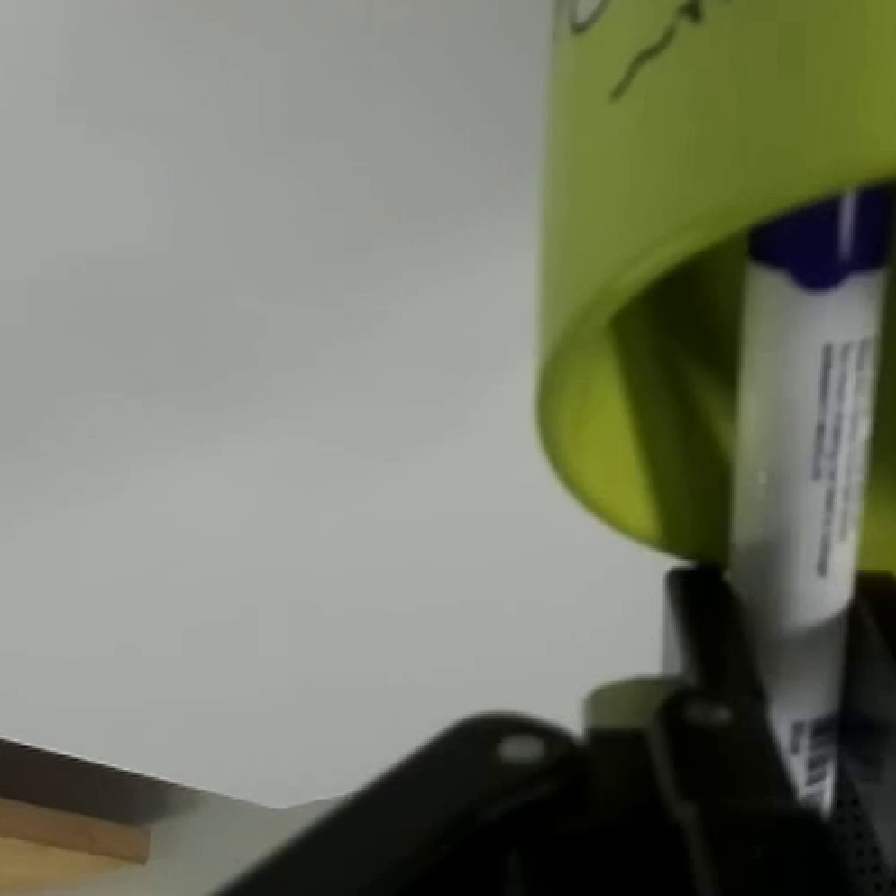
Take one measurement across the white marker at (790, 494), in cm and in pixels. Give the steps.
Real span ≈ 1.5 cm
Edge pixels: (734, 490), (863, 501)
Span in the image = √((863 - 734)² + (501 - 490)²) = 129 px
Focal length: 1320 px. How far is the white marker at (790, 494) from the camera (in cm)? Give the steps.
Depth = focal length · real span / span in the image = 1320 · 1.5 / 129 = 15.3 cm
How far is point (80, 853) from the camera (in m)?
1.099
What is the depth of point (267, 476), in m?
0.358
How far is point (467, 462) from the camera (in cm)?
34.8
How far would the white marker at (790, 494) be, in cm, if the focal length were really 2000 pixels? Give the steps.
Depth = focal length · real span / span in the image = 2000 · 1.5 / 129 = 23.3 cm
